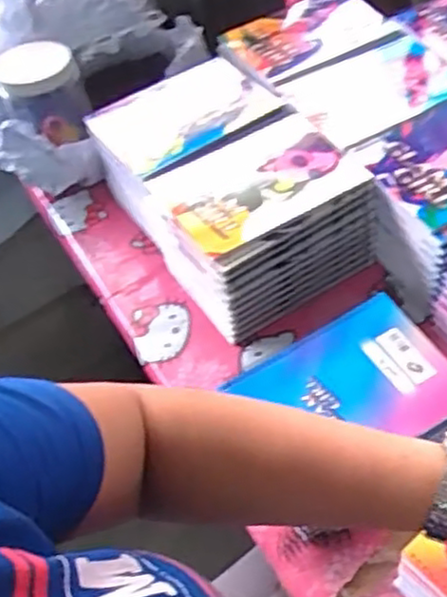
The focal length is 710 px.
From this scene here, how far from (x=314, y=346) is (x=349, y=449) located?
0.879 feet

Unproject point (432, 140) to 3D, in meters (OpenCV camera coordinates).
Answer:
(0.231, -0.174, 0.765)

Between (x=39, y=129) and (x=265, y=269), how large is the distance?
390mm

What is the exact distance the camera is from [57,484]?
0.352 metres

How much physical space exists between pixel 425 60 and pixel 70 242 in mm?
504

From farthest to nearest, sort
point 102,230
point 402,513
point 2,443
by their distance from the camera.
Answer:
point 102,230 > point 402,513 > point 2,443

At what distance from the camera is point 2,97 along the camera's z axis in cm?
90.6

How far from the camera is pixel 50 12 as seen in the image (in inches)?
36.84

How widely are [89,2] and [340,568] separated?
29.79 inches

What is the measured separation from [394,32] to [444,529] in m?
0.711

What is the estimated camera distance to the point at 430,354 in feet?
2.209

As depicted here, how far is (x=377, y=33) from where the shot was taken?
0.967 metres

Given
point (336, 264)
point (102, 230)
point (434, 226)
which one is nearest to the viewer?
point (434, 226)

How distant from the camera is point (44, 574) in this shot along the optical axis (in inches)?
11.36

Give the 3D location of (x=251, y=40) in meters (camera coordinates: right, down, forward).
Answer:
(0.039, -0.354, 0.975)

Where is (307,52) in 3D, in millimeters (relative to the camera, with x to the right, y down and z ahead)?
(117, -339, 974)

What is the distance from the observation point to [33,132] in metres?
0.902

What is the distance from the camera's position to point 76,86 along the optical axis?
930 millimetres

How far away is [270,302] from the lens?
0.758m

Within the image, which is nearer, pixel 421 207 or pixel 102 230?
pixel 421 207

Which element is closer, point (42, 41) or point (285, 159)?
point (285, 159)

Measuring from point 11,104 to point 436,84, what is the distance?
20.77 inches

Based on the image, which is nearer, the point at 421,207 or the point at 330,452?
the point at 330,452
